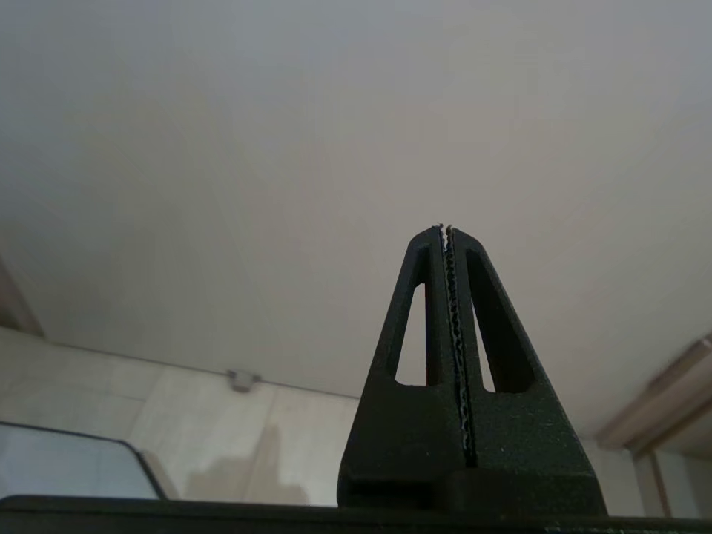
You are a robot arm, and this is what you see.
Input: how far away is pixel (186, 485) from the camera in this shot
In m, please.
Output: Roughly 0.744 m
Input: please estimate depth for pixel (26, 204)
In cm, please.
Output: Roughly 57.0 cm
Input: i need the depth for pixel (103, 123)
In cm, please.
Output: Roughly 47.0 cm
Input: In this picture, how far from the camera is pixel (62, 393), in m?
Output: Roughly 0.820 m
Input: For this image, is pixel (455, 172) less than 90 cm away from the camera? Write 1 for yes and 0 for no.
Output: 1
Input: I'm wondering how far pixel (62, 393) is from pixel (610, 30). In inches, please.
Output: Roughly 35.6 in
